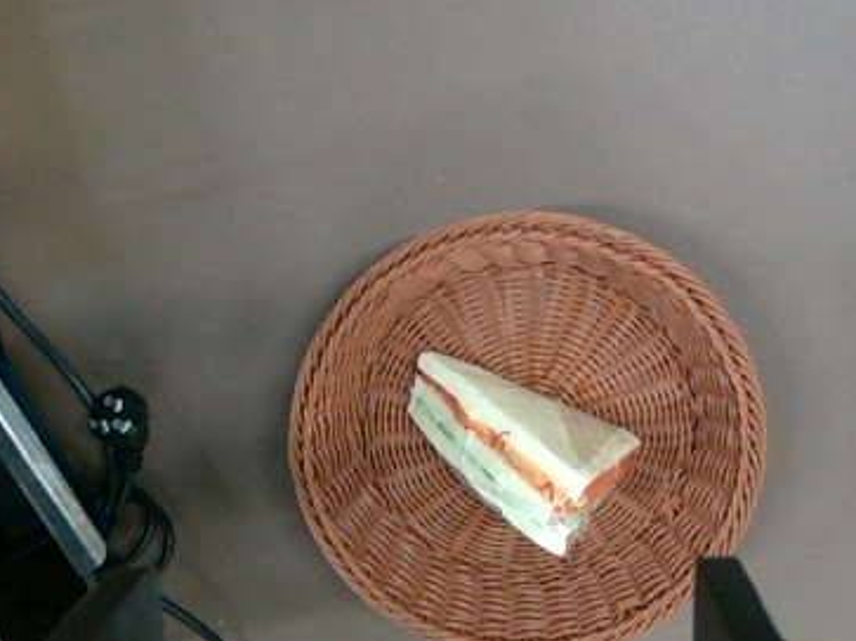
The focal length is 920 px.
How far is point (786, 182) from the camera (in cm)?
58.8
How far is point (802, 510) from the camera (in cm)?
63.3
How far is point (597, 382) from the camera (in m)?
0.59
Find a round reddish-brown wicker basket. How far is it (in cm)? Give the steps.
Location: (557, 302)
Edge pixels: (291, 435), (765, 435)
Apparent span = 765 - 291 = 474 px
Real span ~ 29.1 cm
Distance = focal length * real span / apparent span = 920 * 29.1 / 474 = 56.5 cm
